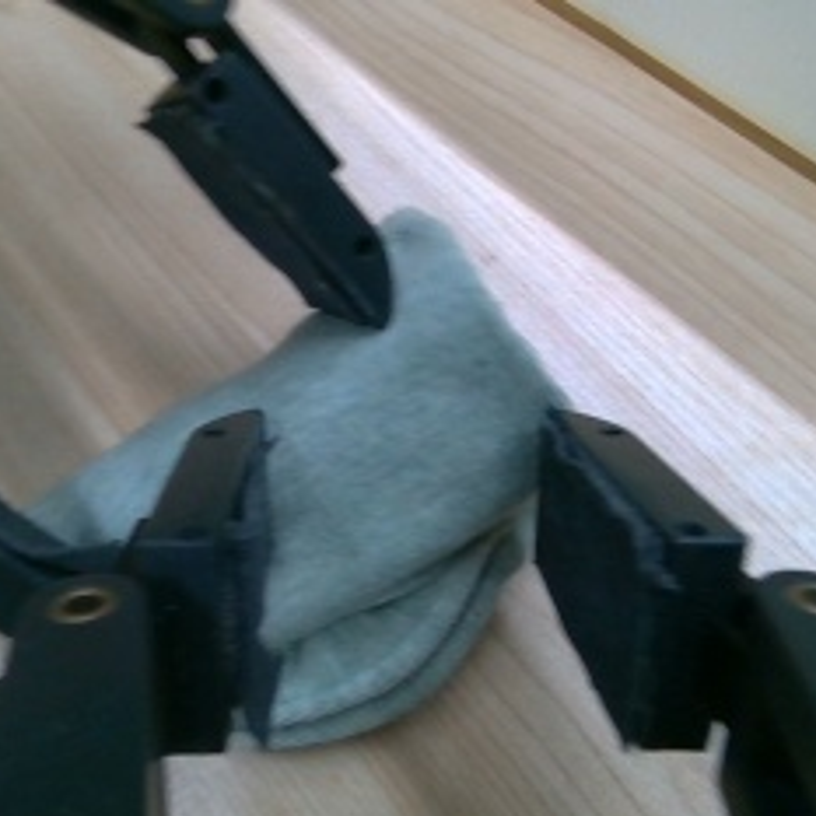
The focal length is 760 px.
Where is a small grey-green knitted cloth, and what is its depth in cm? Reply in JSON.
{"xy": [404, 408], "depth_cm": 9.9}
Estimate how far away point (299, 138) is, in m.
0.093
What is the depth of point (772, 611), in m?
0.062
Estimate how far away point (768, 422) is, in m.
0.131
